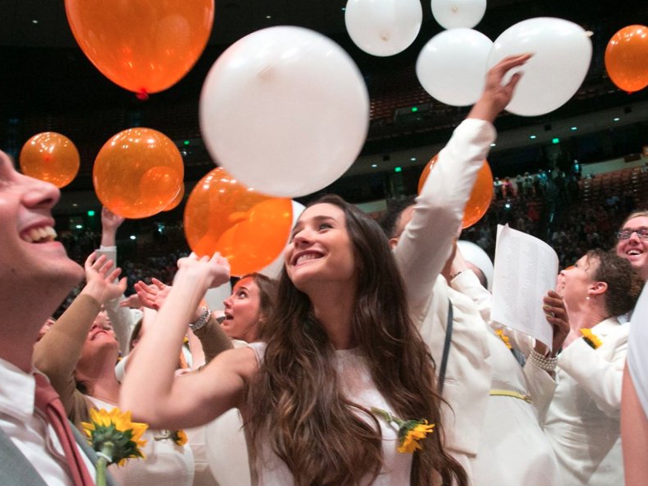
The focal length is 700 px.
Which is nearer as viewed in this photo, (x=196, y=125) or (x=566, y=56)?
(x=566, y=56)

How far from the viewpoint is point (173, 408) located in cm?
128

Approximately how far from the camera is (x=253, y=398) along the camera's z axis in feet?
4.83

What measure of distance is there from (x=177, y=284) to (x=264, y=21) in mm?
11641

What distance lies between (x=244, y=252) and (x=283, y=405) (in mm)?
630

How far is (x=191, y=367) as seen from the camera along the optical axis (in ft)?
9.87

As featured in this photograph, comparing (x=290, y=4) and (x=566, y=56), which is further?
(x=290, y=4)

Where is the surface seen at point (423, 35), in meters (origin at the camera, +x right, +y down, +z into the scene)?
(1.90, -3.96, 13.67)

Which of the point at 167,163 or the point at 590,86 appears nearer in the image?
the point at 167,163

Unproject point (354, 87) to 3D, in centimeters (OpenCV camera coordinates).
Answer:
(7, -35, 158)

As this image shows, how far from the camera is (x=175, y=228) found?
1429cm

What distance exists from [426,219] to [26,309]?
96 cm

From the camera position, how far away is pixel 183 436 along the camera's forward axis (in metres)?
2.12

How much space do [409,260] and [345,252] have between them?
0.56ft

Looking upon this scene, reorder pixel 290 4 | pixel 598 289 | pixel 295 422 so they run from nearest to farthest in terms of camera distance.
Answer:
pixel 295 422
pixel 598 289
pixel 290 4

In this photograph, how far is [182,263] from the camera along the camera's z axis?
4.66 feet

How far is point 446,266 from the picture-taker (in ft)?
9.16

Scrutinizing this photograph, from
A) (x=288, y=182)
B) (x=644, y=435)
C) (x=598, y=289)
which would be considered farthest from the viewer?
(x=598, y=289)

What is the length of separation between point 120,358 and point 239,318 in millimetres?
647

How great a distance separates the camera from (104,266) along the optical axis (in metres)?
1.76

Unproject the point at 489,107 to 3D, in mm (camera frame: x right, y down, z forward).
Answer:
(383, -315, 1672)

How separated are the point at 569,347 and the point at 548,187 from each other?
502 inches

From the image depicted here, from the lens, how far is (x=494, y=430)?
1.85 metres
